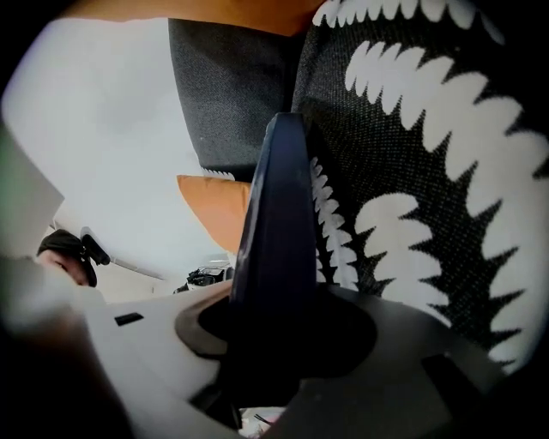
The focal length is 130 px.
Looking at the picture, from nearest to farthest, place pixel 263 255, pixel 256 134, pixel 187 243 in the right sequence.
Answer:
1. pixel 263 255
2. pixel 256 134
3. pixel 187 243

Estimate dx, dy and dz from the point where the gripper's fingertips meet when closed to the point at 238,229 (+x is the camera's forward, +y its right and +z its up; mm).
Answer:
(278, -106, 15)

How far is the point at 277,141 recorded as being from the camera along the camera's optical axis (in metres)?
0.119

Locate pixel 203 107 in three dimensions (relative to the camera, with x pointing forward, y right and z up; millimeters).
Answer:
(224, -168, 255)

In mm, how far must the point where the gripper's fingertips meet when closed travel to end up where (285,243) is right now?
39

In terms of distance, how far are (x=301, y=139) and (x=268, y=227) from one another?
97 millimetres

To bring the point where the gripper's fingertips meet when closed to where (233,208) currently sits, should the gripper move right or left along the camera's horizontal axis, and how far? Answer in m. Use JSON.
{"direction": "left", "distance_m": 0.110}

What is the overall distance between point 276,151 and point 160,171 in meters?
0.544

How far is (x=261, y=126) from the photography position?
27.9 centimetres

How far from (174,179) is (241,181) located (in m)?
0.307

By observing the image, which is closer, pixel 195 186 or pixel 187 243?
pixel 195 186

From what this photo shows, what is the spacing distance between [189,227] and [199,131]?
24.81 inches

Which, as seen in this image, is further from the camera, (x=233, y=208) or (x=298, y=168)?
(x=233, y=208)

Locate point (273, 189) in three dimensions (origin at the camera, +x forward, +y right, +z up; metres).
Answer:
(0.104, -0.002, 0.023)

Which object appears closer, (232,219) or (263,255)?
(263,255)

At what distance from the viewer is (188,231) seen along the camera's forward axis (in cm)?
74.9

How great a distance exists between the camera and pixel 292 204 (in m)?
0.101

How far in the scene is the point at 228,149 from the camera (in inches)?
12.78

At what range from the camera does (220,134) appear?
28.5 centimetres

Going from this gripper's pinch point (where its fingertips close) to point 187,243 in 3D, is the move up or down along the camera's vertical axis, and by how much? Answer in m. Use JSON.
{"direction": "down", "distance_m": 0.152}

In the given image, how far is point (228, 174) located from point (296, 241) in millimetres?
376

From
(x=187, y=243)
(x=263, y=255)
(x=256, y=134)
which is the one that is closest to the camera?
(x=263, y=255)

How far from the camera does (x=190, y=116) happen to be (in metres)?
0.241

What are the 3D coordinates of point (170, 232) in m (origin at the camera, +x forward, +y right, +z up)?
(0.708, -0.693, -0.104)

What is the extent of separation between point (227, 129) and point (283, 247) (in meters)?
0.329

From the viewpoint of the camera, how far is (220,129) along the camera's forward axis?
27.6 cm

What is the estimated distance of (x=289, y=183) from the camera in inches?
4.17
